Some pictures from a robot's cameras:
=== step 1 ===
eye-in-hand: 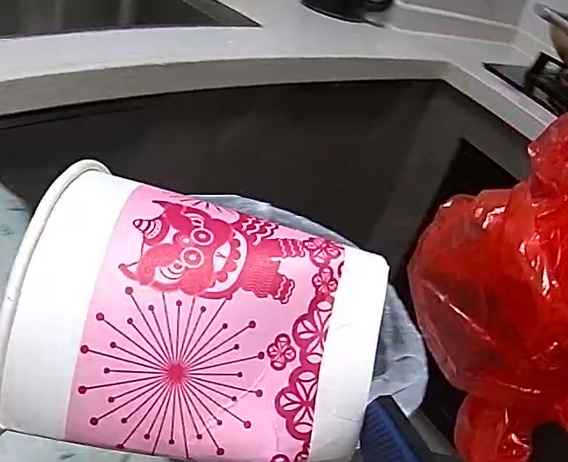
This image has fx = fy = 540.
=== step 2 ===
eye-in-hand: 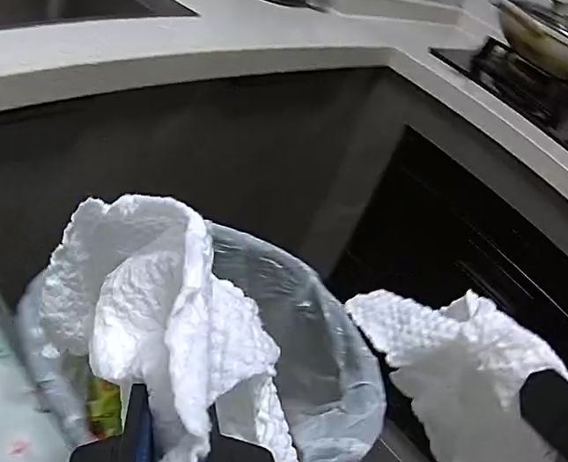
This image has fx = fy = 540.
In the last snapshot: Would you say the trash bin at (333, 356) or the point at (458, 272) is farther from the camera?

I think the point at (458, 272).

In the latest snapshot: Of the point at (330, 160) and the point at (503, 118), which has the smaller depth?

The point at (503, 118).

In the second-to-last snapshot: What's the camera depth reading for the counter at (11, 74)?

Maybe 470 millimetres.

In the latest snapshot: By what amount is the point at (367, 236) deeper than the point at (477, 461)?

960 millimetres behind.

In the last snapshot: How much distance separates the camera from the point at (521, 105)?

Around 964 millimetres.

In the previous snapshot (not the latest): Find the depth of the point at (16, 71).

475 millimetres from the camera.

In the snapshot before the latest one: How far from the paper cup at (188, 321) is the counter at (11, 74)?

Approximately 466 millimetres.

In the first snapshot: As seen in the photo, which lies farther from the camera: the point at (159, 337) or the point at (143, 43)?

Probably the point at (143, 43).

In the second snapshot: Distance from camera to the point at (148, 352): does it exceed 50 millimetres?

yes

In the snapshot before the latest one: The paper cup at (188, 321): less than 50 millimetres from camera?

no

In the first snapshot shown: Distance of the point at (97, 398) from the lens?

Close to 103 millimetres.

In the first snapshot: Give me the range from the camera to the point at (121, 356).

106 millimetres from the camera.

